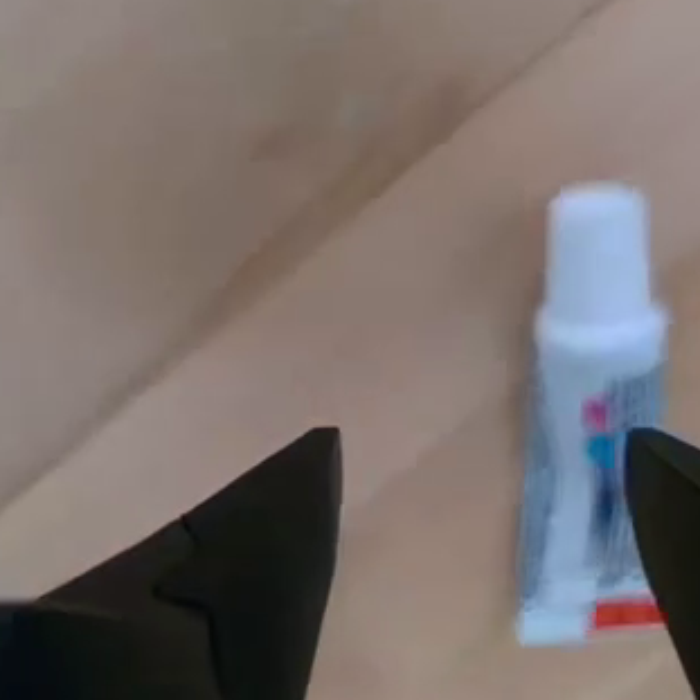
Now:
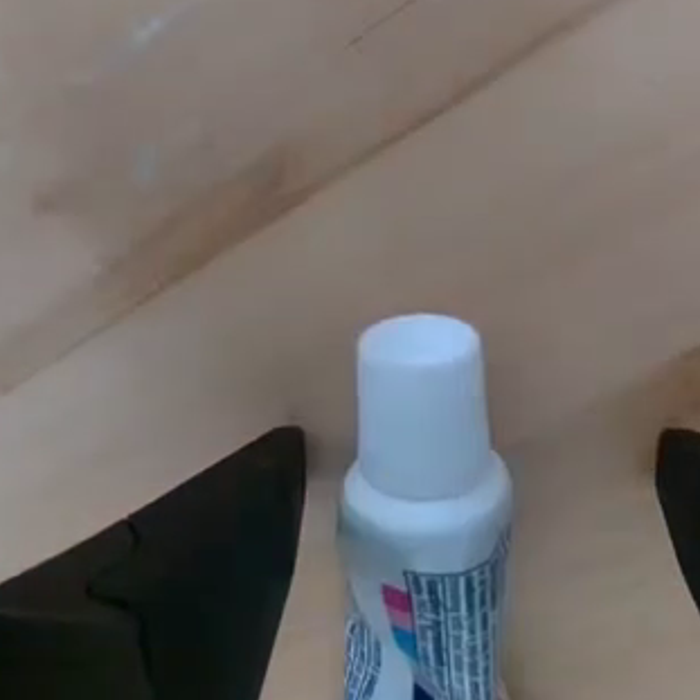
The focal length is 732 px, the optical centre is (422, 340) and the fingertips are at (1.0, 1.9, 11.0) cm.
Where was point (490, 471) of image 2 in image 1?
[653, 293]
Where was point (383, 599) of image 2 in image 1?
[581, 412]
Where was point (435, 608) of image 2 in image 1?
[625, 409]
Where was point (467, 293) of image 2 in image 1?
[605, 163]
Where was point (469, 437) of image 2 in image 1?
[635, 274]
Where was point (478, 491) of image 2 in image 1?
[644, 316]
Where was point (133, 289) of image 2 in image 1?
[344, 209]
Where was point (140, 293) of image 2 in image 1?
[349, 211]
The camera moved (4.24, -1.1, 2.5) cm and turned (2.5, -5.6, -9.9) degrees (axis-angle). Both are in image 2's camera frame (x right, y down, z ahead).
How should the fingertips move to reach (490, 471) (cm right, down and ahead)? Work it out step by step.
Same point in image 1: (653, 293)
Lens distortion: small
With the camera's turn undone = (653, 293) rotated by (-2.5, 5.6, 9.9) degrees = (736, 372)
Shift in x = 736 - 490 = 246 px
Pixels from centre = 736 - 422 = 314 px
Depth = (focal length * move right - pixels from centre * move ahead) / shift = (732 * 4.24 - 314 * 2.5) / 246 = (3103.68 - 785) / 246 = 2318.68 / 246 = 9.4 cm
Right of the camera = (x - centre x) * depth / focal length = (490 - 422) * 9.4 / 732 = 0.9 cm
Down from the camera = (y - centre y) * depth / focal length = (471 - 340) * 9.4 / 732 = 1.7 cm
From the fingertips = (right, down, depth) - fingertips = (0.9, 1.7, 9.4) - (1.0, 1.9, 11.0) = (-0.1, -0.2, -1.6) cm
If I closed now, would that point be between the fingertips? yes
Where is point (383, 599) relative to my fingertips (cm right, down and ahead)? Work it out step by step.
Same point in image 1: (581, 412)
Lens distortion: small
With the camera's turn undone = (581, 412) rotated by (-2.5, 5.6, 9.9) degrees = (640, 480)
Shift in x = 640 - 383 = 257 px
Pixels from centre = 640 - 422 = 218 px
Depth = (focal length * move right - pixels from centre * move ahead) / shift = (732 * 4.24 - 218 * 2.5) / 257 = (3103.68 - 545) / 257 = 2558.68 / 257 = 10.0 cm
Right of the camera = (x - centre x) * depth / focal length = (383 - 422) * 10.0 / 732 = -0.5 cm
Down from the camera = (y - centre y) * depth / focal length = (599 - 340) * 10.0 / 732 = 3.5 cm
From the fingertips = (right, down, depth) - fingertips = (-0.5, 3.5, 10.0) - (1.0, 1.9, 11.0) = (-1.5, 1.6, -1.0) cm
If I closed now, would that point be between the fingertips? maybe
